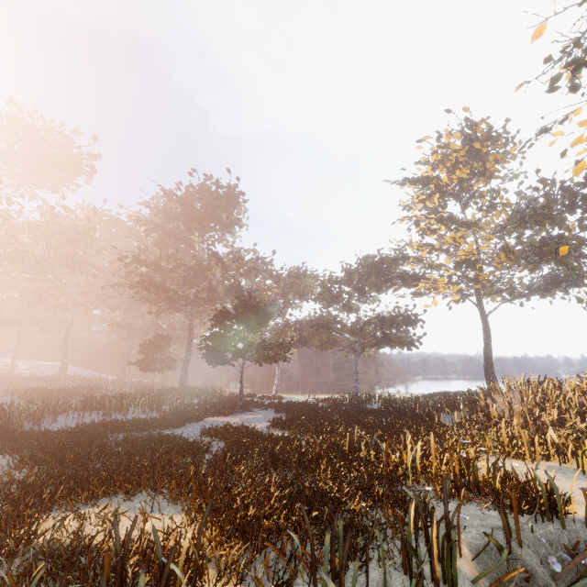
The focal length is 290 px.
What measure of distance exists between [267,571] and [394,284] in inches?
1238

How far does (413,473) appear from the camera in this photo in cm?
852

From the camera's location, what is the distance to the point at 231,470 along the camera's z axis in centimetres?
831

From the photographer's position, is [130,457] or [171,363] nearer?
[130,457]

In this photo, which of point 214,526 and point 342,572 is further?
point 214,526

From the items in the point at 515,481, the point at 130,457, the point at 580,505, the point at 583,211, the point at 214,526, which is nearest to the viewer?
the point at 214,526

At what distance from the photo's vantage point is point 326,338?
3850 cm

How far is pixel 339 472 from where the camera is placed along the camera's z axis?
27.6 ft

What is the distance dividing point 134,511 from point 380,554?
5.23m

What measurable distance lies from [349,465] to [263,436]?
4.72 meters

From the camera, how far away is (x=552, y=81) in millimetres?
9672

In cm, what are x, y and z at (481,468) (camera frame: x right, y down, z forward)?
(578, 539, 905)

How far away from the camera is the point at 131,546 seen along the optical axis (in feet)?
16.1

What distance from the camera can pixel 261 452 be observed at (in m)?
9.99

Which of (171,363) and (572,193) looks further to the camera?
(171,363)

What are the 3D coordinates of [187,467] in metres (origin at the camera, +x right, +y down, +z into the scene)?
(-3.27, 5.37, 9.06)

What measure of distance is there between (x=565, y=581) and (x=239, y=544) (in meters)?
5.77

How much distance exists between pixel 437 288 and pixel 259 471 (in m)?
31.6

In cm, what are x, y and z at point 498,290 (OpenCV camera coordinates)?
(2713, -42, 3884)

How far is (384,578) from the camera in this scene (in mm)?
4270

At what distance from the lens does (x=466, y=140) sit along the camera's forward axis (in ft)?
112

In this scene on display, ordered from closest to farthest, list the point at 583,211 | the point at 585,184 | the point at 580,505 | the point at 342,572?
the point at 342,572 < the point at 580,505 < the point at 585,184 < the point at 583,211

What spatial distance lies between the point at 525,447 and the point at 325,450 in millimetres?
6954
